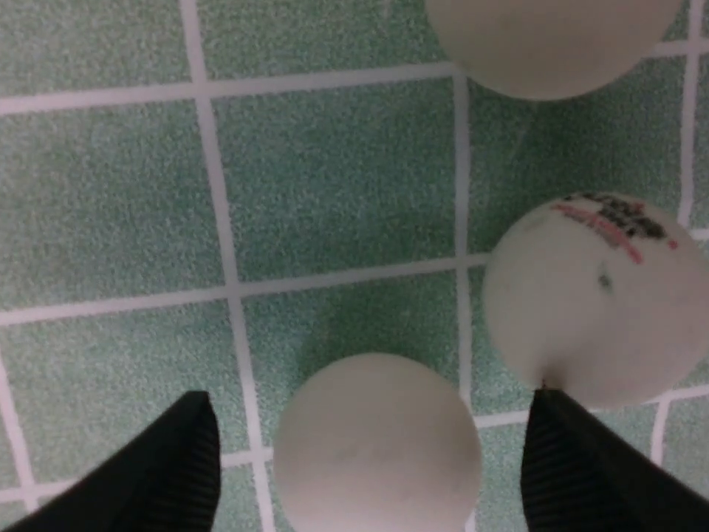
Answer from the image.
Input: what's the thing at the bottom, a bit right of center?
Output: It's a plain whitish ball, like a ping pong ball.
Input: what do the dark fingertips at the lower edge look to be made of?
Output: They look like black plastic or rubber.
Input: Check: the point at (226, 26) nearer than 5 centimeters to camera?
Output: No
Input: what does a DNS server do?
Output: translates domain names into IP addresses
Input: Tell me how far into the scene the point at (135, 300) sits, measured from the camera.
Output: 13.3 centimeters
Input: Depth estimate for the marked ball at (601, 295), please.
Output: 11.2 centimeters
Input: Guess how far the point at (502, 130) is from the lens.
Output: 13.5 centimeters
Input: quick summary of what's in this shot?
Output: Three whitish balls, one with red and black printing, sit on a green surface with a pale grid, with two dark gripper fingertips at the bottom.
